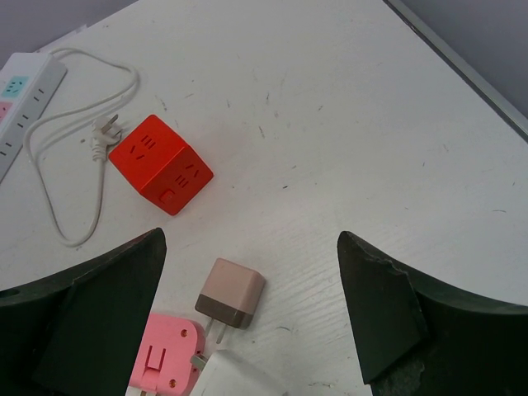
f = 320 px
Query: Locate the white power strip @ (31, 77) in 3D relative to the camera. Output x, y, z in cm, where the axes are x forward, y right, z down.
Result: (42.3, -30.8, -16.5)
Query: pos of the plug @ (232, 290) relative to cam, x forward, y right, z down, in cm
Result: (24.6, -2.4, 6.7)
